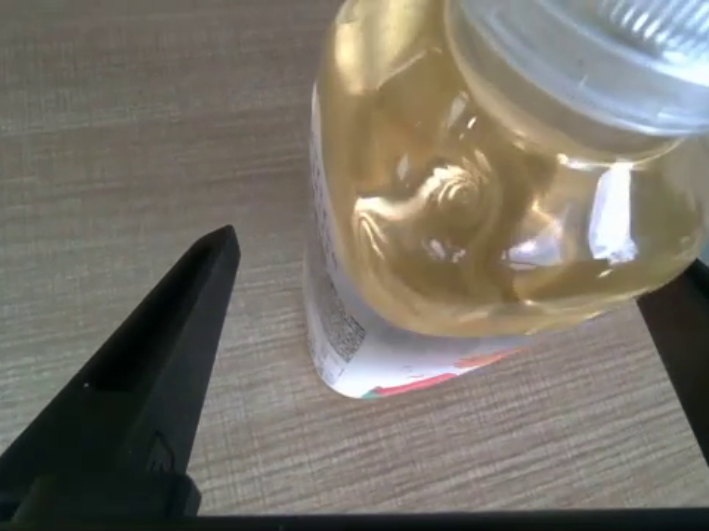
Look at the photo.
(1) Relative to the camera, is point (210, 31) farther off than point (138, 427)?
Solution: Yes
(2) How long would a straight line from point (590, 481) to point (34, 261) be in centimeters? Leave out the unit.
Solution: 23.6
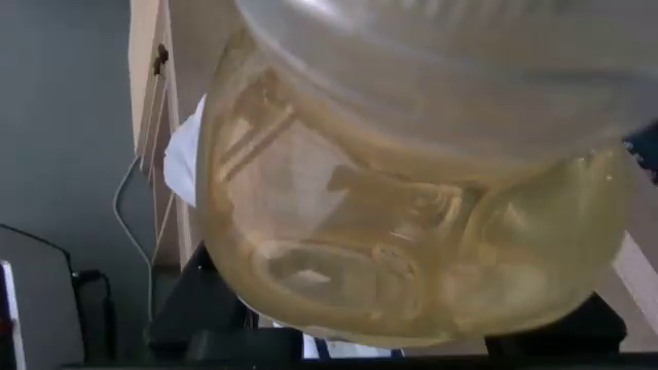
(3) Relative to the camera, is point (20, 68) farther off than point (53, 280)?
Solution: Yes
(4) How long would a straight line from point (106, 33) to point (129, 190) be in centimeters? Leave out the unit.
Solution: 70.8
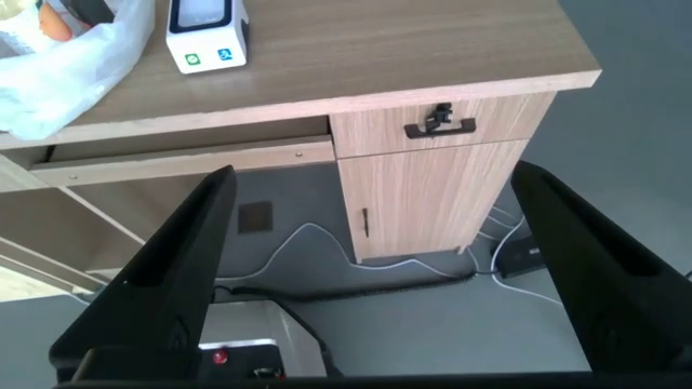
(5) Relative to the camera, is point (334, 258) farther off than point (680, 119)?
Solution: No
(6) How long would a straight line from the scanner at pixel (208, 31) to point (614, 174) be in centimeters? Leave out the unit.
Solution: 140.4
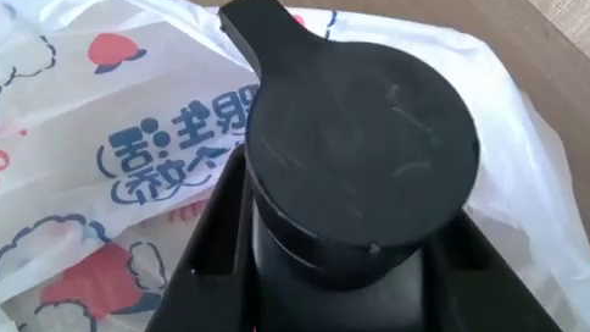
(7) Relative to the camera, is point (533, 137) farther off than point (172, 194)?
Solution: No
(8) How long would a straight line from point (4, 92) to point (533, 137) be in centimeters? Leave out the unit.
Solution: 25.0
